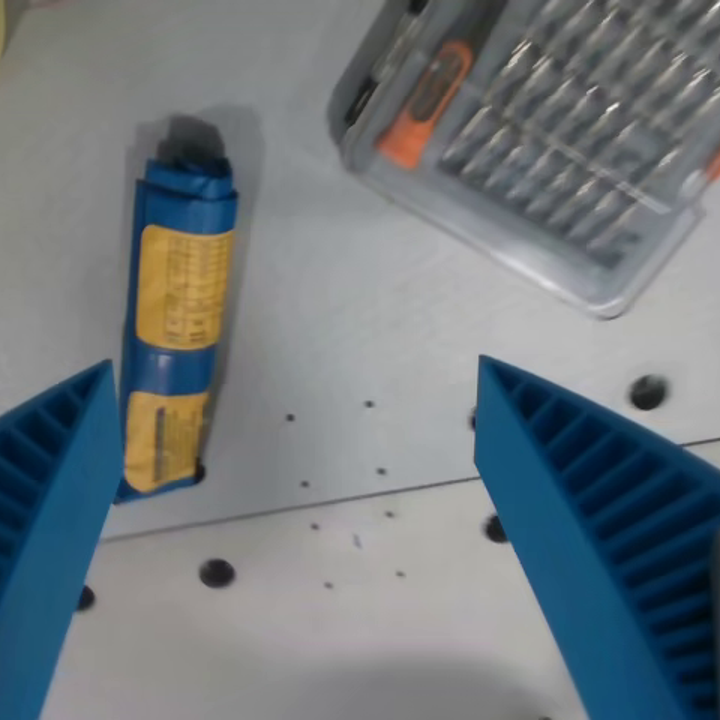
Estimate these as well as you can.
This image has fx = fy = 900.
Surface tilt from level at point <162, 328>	15 deg
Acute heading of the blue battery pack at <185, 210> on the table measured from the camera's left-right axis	79 deg
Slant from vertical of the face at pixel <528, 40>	86 deg
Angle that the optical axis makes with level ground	63 deg
